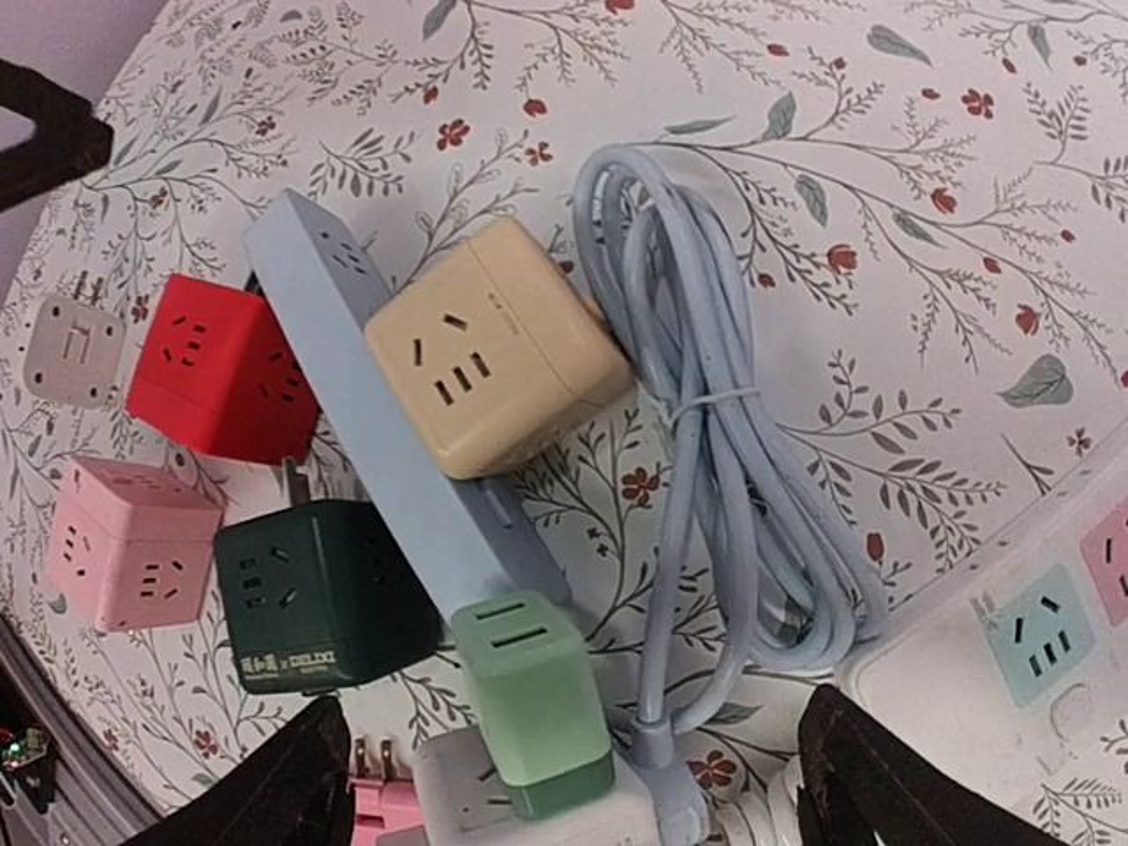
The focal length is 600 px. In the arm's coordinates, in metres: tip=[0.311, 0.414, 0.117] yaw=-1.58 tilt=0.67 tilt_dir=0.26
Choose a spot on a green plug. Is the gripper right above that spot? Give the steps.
Green plug: at (526, 661)
Going straight down, the gripper lands at: (597, 695)
Error right in the image: about -0.015 m
Error up in the image: about 0.007 m
Image right, in the arm's axes = (cos(yaw), sin(yaw)) = (cos(-1.58), sin(-1.58)) = (-0.009, -1.000)
Image up, in the arm's axes = (-sin(yaw), cos(yaw)) = (1.000, -0.009)
Move = error right * image right + error up * image up = -0.015 * (-0.009, -1.000) + 0.007 * (1.000, -0.009) = (0.007, 0.015) m
Target = tip + move = (0.311, 0.414) + (0.007, 0.015) = (0.318, 0.429) m
Length of the move = sqrt(0.007^2 + 0.015^2) = 0.017 m
Lined up (within 0.02 m)? 0.017 < 0.02, so yes
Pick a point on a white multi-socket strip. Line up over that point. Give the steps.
White multi-socket strip: at (996, 674)
Going straight down, the gripper lands at: (597, 695)
Error right in the image: about 0.113 m
Error up in the image: about -0.017 m (as if seen from straight overhead; perspective puts the point's pixel above the landing spot)
Image right, in the arm's axes = (cos(yaw), sin(yaw)) = (cos(-1.58), sin(-1.58)) = (-0.009, -1.000)
Image up, in the arm's axes = (-sin(yaw), cos(yaw)) = (1.000, -0.009)
Move = error right * image right + error up * image up = 0.113 * (-0.009, -1.000) + (-0.017) * (1.000, -0.009) = (-0.018, -0.113) m
Target = tip + move = (0.311, 0.414) + (-0.018, -0.113) = (0.293, 0.301) m
Length of the move = sqrt((-0.018)^2 + (-0.113)^2) = 0.114 m
Lined up before moving (within 0.02 m)? 0.114 >= 0.02, so no
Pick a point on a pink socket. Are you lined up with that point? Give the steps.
Pink socket: at (134, 529)
Going straight down, the gripper lands at: (597, 695)
Error right in the image: about -0.186 m
Error up in the image: about 0.033 m
Image right, in the arm's axes = (cos(yaw), sin(yaw)) = (cos(-1.58), sin(-1.58)) = (-0.009, -1.000)
Image up, in the arm's axes = (-sin(yaw), cos(yaw)) = (1.000, -0.009)
Move = error right * image right + error up * image up = -0.186 * (-0.009, -1.000) + 0.033 * (1.000, -0.009) = (0.035, 0.186) m
Target = tip + move = (0.311, 0.414) + (0.035, 0.186) = (0.346, 0.600) m
Length of the move = sqrt(0.035^2 + 0.186^2) = 0.189 m
Lined up (within 0.02 m)? 0.189 >= 0.02, so no
